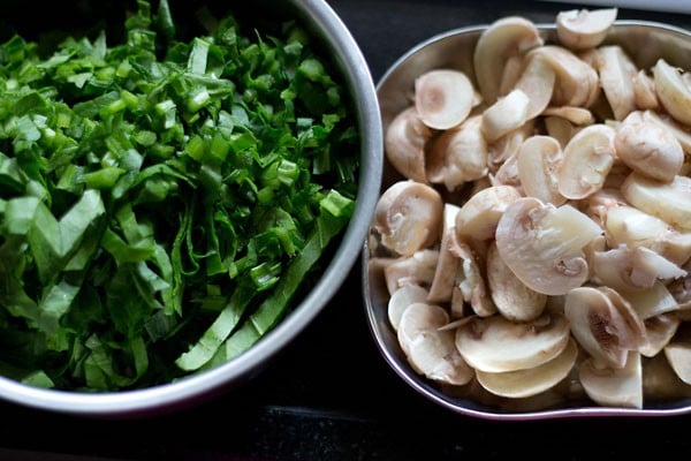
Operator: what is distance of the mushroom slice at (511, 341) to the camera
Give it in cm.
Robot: 42.8
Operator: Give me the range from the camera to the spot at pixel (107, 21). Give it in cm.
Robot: 49.4
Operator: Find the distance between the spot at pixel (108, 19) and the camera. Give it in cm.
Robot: 49.4
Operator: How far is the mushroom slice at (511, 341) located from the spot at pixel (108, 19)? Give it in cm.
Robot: 21.0
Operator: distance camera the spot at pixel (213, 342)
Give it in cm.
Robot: 41.9
